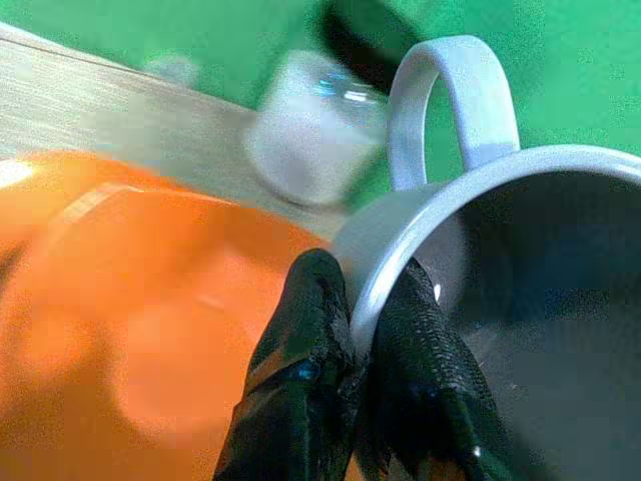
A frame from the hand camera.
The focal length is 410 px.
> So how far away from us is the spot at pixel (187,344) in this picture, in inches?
I'd estimate 9.4in.
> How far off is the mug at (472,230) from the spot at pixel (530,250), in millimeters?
Around 18mm.
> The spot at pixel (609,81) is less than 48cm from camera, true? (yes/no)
Yes
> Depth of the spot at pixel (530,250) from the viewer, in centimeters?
Depth: 12.6cm.
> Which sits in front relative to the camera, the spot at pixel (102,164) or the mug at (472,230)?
the mug at (472,230)
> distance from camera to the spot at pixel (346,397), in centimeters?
Depth: 6.1cm.
